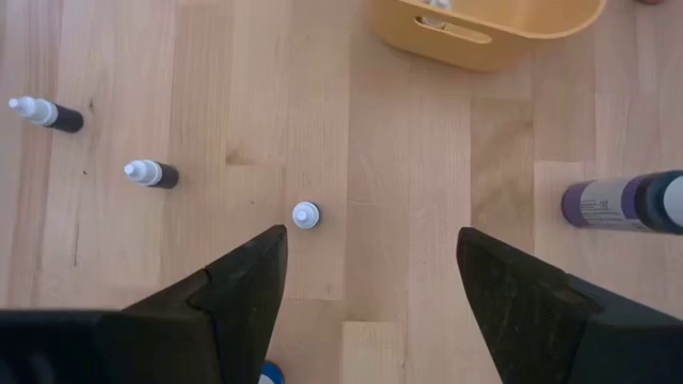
Query: In the camera image, which way does the gripper travel when it goes straight from the tiny white-capped bottle at (147, 172) over to the small white-capped bottle at (306, 212): right or left?
1) right
2) left
Result: 1
Query: Would it be wrong to deny that the tiny white-capped bottle at (147, 172) is to the right of the small white-capped bottle at (306, 212), from the camera's perspective?
1) no
2) yes
Result: 1
